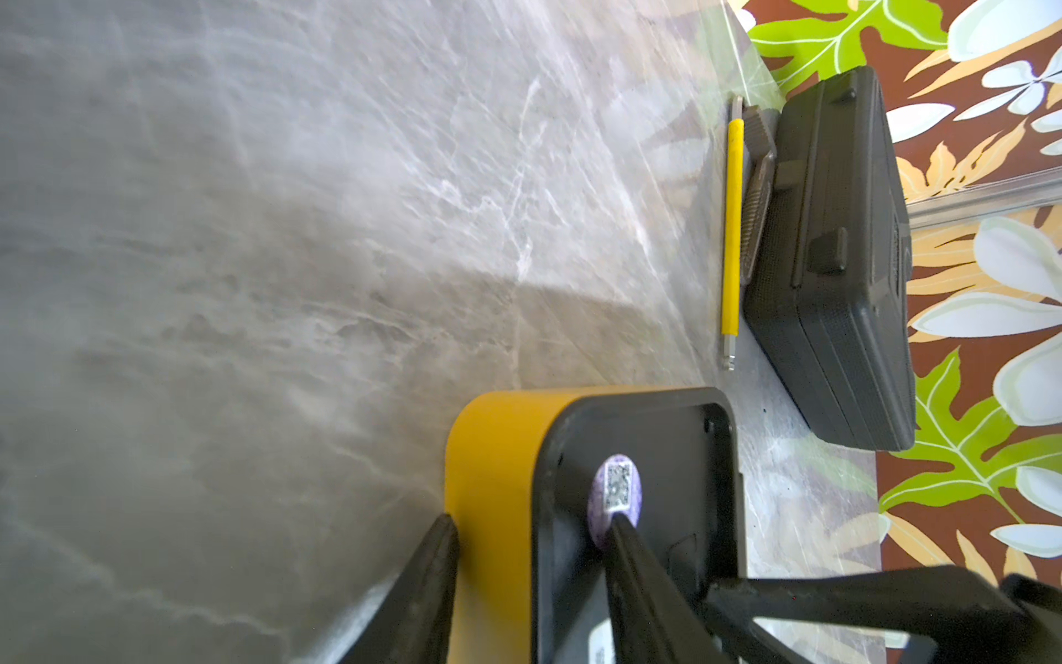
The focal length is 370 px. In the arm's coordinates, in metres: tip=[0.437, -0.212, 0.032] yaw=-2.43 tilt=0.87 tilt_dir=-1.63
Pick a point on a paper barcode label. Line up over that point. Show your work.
Paper barcode label: at (603, 644)
Where the gripper would land: (528, 539)
Gap right in the picture ≈ 0.013 m
Gap up in the picture ≈ -0.023 m
Picture right, in the arm's axes = (cos(yaw), sin(yaw)) = (cos(-2.43), sin(-2.43)) = (-0.757, -0.653)
Picture up, in the arm's axes = (-sin(yaw), cos(yaw)) = (0.653, -0.757)
Move = gap right × picture right + gap up × picture up = 0.013 × (-0.757, -0.653) + (-0.023) × (0.653, -0.757) = (-0.025, 0.009) m
Goal = tip + move = (0.437, -0.212) + (-0.025, 0.009) = (0.412, -0.203) m
Length of the move = √((-0.025)² + 0.009²) = 0.027 m
Lined up already (within 0.02 m)? 0.027 ≥ 0.02, so no
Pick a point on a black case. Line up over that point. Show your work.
Black case: at (827, 289)
Where the gripper would land: (528, 539)
Gap right in the picture ≈ 0.202 m
Gap up in the picture ≈ 0.084 m
Picture right, in the arm's axes = (cos(yaw), sin(yaw)) = (cos(-2.43), sin(-2.43)) = (-0.757, -0.653)
Picture up, in the arm's axes = (-sin(yaw), cos(yaw)) = (0.653, -0.757)
Move = gap right × picture right + gap up × picture up = 0.202 × (-0.757, -0.653) + 0.084 × (0.653, -0.757) = (-0.098, -0.195) m
Goal = tip + move = (0.437, -0.212) + (-0.098, -0.195) = (0.339, -0.407) m
Length of the move = √((-0.098)² + (-0.195)²) = 0.218 m
Lined up already (within 0.02 m)? 0.218 ≥ 0.02, so no
